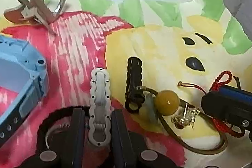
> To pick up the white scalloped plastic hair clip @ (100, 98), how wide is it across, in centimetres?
1.3 cm
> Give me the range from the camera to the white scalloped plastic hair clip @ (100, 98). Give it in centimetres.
13.3 cm
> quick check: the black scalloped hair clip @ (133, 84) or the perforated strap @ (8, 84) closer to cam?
the perforated strap
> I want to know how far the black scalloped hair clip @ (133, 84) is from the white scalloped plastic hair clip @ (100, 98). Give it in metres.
0.042 m
